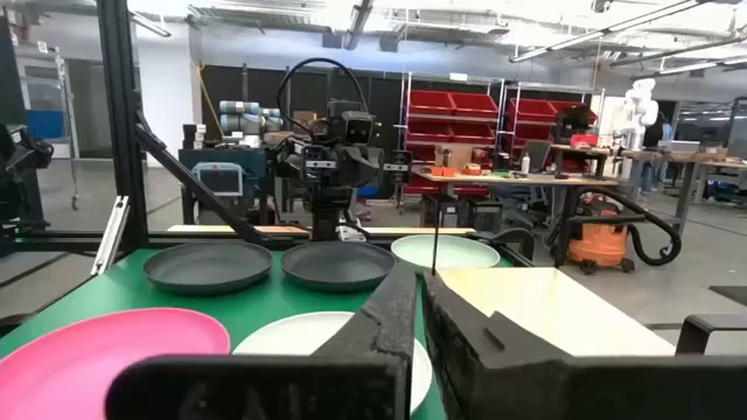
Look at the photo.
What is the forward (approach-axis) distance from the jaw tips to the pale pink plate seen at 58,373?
16.8 centimeters.

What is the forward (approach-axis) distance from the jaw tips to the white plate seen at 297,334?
24.6 centimeters.

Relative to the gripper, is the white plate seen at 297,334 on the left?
Yes.

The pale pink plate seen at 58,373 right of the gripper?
No.

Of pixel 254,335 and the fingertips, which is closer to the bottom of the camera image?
Pixel 254,335.

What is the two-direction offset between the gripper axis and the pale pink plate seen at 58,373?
Left 29.8 centimeters, down 20.1 centimeters.

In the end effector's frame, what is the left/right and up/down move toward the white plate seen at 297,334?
Left 9.8 centimeters, down 21.8 centimeters.

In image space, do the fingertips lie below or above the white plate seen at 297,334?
Above.

